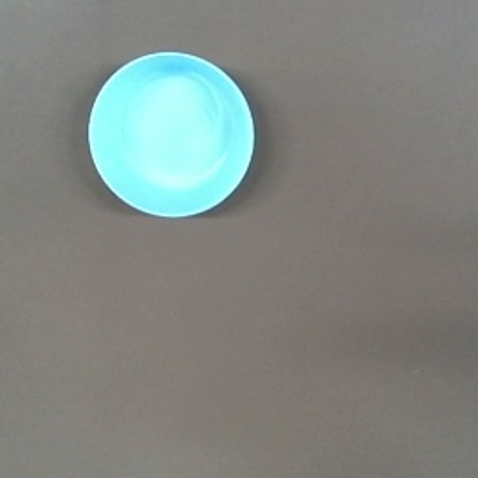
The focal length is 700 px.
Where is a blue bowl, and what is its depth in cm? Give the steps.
Location: (170, 128)
Endpoints: (89, 135), (253, 135)
Size in the image = 253 − 89 = 164 px
Real size ≈ 12.2 cm
Depth = focal length × real size / size in the image = 700 × 12.2 / 164 = 52.1 cm
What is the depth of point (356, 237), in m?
0.574
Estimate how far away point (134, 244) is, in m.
0.573
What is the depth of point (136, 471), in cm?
62.4
